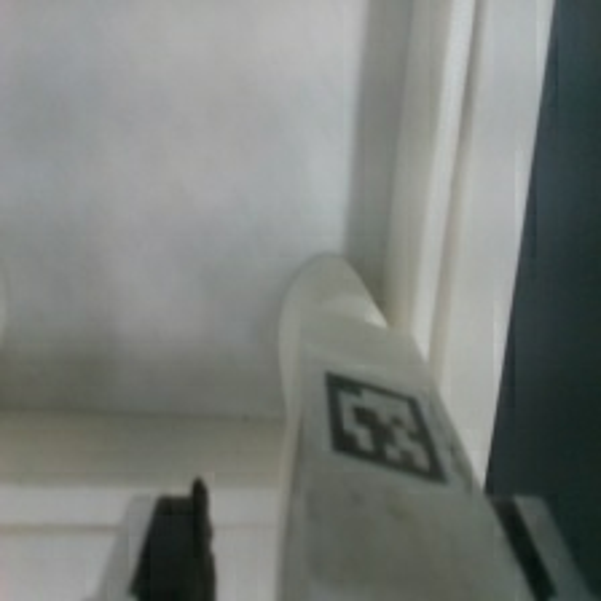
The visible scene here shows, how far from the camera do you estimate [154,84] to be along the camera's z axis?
0.124 meters

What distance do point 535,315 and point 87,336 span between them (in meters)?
0.160

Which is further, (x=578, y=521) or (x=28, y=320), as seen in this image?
(x=578, y=521)

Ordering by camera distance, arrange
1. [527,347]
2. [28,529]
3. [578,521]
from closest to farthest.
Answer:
[28,529] < [527,347] < [578,521]

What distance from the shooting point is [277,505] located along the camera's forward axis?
125 mm

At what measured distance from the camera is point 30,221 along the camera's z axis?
124 millimetres

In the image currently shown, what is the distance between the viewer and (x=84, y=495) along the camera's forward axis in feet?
0.374

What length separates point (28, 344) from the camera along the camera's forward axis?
0.422ft

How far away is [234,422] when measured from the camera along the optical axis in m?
0.144

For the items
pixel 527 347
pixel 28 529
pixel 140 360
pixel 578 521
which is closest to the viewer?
pixel 28 529

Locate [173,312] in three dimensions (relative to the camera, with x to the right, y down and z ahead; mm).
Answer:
(-42, 3, 135)

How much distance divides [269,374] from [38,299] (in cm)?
7.1

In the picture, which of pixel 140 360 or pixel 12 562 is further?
pixel 140 360

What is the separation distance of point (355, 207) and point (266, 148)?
0.103 feet

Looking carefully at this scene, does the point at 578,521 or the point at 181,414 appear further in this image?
the point at 578,521

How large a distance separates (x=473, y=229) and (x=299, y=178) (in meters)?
0.053

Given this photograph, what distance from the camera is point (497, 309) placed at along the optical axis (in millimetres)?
129

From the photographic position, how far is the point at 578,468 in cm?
18.3

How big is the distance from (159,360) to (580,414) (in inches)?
6.63

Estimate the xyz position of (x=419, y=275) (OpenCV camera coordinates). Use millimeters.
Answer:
(34, -3, 124)

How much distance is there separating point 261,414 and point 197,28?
0.073 m

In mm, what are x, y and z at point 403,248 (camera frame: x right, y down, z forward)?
(32, -9, 137)

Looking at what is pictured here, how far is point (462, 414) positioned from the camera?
0.132 m
